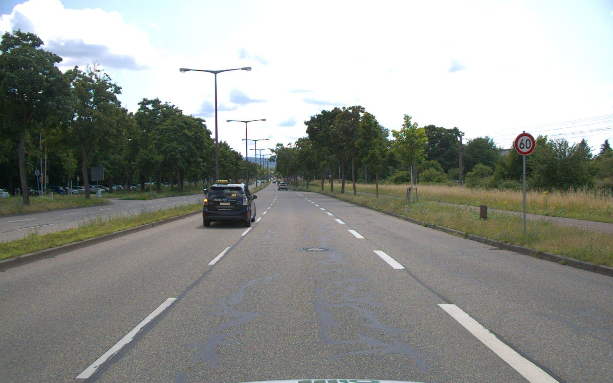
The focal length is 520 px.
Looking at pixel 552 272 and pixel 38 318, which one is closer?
pixel 38 318

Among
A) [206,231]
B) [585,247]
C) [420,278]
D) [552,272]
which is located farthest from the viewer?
[206,231]

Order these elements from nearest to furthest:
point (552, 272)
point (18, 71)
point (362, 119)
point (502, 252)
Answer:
point (552, 272), point (502, 252), point (18, 71), point (362, 119)

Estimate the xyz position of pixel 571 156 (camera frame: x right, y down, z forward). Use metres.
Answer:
(21.85, -2.51, 43.27)

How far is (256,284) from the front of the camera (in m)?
8.18

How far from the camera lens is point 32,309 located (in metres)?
6.41

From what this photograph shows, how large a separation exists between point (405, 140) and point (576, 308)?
25012 mm

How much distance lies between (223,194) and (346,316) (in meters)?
12.2

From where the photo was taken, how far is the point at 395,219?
81.3ft

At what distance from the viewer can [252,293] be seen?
7407 mm

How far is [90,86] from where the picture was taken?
45.4m

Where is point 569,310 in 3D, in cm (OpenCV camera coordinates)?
(341, 153, 681)

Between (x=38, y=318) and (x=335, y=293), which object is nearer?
(x=38, y=318)

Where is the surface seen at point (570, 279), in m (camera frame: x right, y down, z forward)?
(4.65, 1.57, 9.28)

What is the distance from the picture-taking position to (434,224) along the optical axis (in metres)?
20.5

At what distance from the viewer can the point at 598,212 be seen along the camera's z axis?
21.3 m

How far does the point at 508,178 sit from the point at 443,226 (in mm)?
33506

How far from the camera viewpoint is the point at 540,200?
28.8 m

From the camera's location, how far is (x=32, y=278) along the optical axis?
853cm

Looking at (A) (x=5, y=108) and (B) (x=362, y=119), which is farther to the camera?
(B) (x=362, y=119)

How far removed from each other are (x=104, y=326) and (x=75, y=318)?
0.57m

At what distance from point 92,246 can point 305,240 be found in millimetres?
5676

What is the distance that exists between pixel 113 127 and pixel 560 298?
139 feet
